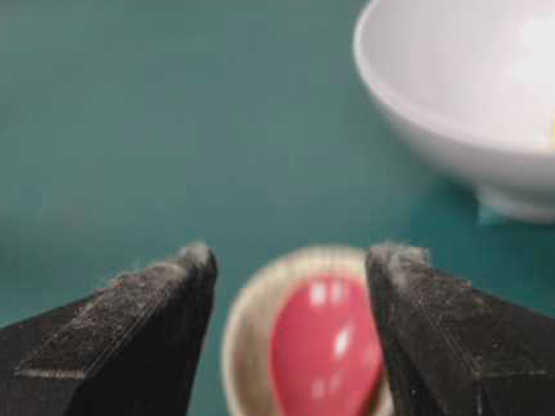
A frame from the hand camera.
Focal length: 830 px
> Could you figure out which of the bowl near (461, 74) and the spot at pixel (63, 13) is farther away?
The spot at pixel (63, 13) is further away.
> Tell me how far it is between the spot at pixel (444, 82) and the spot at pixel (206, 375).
Somewhere around 6.5 inches.
